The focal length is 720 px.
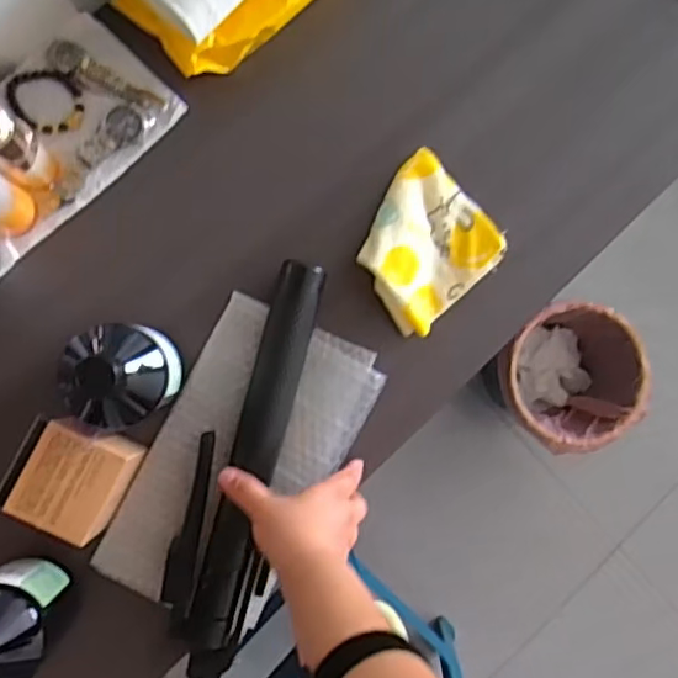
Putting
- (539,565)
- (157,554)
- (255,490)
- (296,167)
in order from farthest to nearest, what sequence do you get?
1. (539,565)
2. (296,167)
3. (157,554)
4. (255,490)

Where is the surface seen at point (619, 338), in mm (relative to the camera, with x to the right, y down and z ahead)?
(475, -1, 1194)

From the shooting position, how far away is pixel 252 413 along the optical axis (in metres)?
0.60

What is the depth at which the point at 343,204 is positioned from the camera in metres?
0.68

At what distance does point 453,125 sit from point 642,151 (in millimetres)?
183

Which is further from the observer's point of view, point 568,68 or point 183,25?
point 568,68

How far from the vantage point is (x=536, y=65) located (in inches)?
26.36

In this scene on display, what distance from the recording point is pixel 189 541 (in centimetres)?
60.2

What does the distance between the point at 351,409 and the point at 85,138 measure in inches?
12.94

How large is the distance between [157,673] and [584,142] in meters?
0.61

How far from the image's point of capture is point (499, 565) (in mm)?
1596

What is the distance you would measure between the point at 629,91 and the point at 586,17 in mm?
80

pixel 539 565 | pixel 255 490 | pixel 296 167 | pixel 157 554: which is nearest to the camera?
pixel 255 490

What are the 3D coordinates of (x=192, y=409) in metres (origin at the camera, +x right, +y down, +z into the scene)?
(-0.125, 0.061, 0.627)

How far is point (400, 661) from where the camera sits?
0.37 metres

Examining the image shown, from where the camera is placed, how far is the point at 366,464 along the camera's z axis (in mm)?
637

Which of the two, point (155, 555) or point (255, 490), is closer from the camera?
point (255, 490)

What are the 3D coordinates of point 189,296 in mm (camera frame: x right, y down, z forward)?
(-134, -39, 652)

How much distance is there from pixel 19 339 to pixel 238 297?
0.635 ft

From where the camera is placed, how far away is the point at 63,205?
2.049ft

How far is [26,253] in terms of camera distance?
0.63m

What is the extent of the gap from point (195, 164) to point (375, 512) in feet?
3.95

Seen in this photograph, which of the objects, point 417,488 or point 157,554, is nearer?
point 157,554
